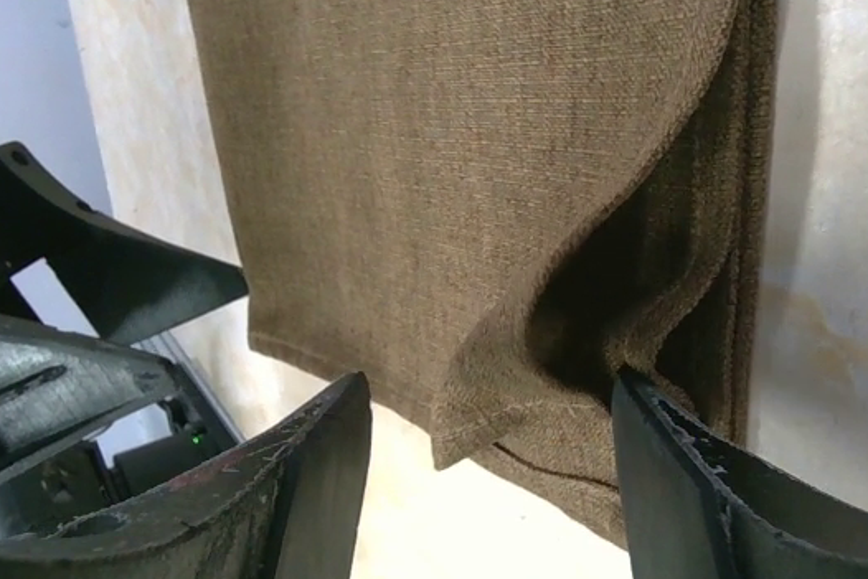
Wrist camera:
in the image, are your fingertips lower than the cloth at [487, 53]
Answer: Yes.
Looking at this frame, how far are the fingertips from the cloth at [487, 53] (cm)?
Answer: Roughly 8 cm.
